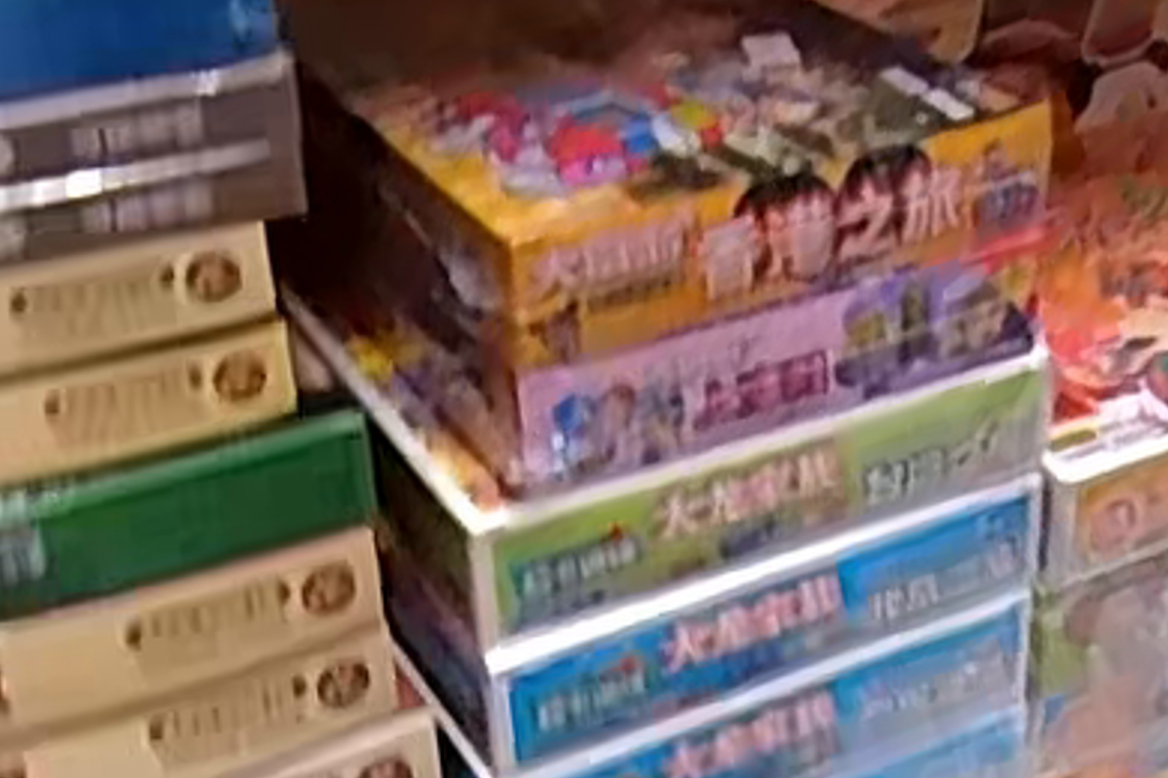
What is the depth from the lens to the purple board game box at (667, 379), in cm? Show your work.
Edge pixels: (297, 312), (1033, 294)
Actual size across the line of sight ≈ 18.5 cm
Size in the image = √((1033 - 297)² + (312 - 294)²) = 736 px
Focal length ≈ 1840 px
Depth = focal length × actual size / size in the image = 1840 × 18.5 / 736 = 46.2 cm
